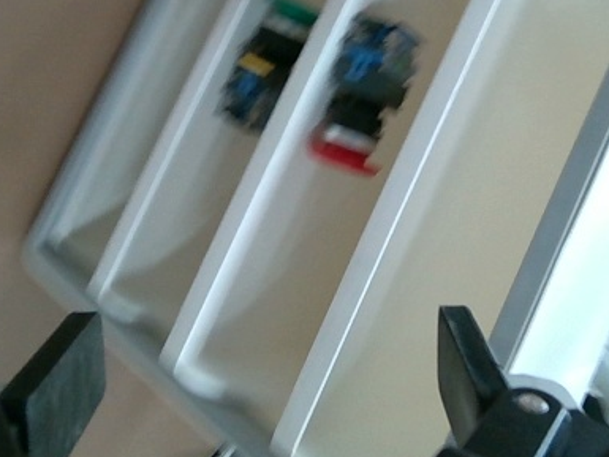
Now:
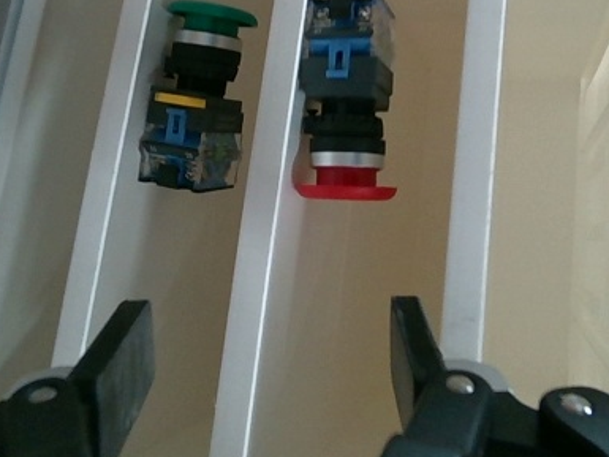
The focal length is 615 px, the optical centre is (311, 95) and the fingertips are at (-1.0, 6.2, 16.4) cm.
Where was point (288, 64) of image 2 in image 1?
[319, 61]
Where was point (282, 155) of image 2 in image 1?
[288, 126]
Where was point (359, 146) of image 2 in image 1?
[357, 134]
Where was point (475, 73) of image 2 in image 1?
[431, 103]
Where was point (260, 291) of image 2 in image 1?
[248, 211]
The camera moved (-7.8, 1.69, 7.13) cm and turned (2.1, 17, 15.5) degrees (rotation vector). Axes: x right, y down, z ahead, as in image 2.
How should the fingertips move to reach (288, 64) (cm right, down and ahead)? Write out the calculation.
Match in image 1: (319, 61)
Lens distortion: small
Without the rotation = (319, 61) rotated by (-2.1, -17, -15.5) degrees = (127, 107)
Disparity in x = 127 - 288 = -161 px
Pixels from centre = 127 - 311 = -184 px
Depth = (focal length * move right - pixels from centre * move ahead) / disparity = (615 * (-7.8) - (-184) * 7.13) / (-161) = (-4797 - (-1311.92)) / (-161) = -3485.08 / (-161) = 21.6 cm
Right of the camera = (x - centre x) * depth / focal length = (288 - 311) * 21.6 / 615 = -0.8 cm
Down from the camera = (y - centre y) * depth / focal length = (64 - 95) * 21.6 / 615 = -1.1 cm
Offset = (right, down, depth) - fingertips = (-0.8, -1.1, 21.6) - (-1.0, 6.2, 16.4) = (0.2, -7.3, 5.2) cm
If I closed now, would that point be between the fingertips? no
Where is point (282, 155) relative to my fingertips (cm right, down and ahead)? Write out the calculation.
Match in image 1: (288, 126)
Lens distortion: small
Without the rotation = (288, 126) rotated by (-2.1, -17, -15.5) degrees = (113, 182)
Disparity in x = 113 - 282 = -169 px
Pixels from centre = 113 - 311 = -198 px
Depth = (focal length * move right - pixels from centre * move ahead) / disparity = (615 * (-7.8) - (-198) * 7.13) / (-169) = (-4797 - (-1411.74)) / (-169) = -3385.26 / (-169) = 20.0 cm
Right of the camera = (x - centre x) * depth / focal length = (282 - 311) * 20.0 / 615 = -0.9 cm
Down from the camera = (y - centre y) * depth / focal length = (155 - 95) * 20.0 / 615 = 2.0 cm
Offset = (right, down, depth) - fingertips = (-0.9, 2.0, 20.0) - (-1.0, 6.2, 16.4) = (0.1, -4.2, 3.6) cm
If I closed now, would that point be between the fingertips? no
